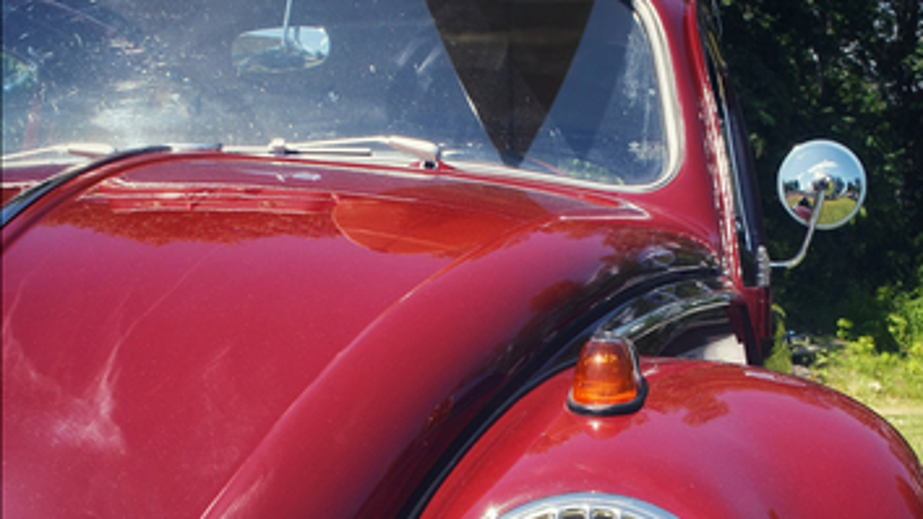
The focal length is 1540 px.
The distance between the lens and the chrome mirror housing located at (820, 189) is 1.568m.
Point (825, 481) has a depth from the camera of 0.925m.
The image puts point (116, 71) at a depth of 1.365m.
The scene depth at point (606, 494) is 0.869m.
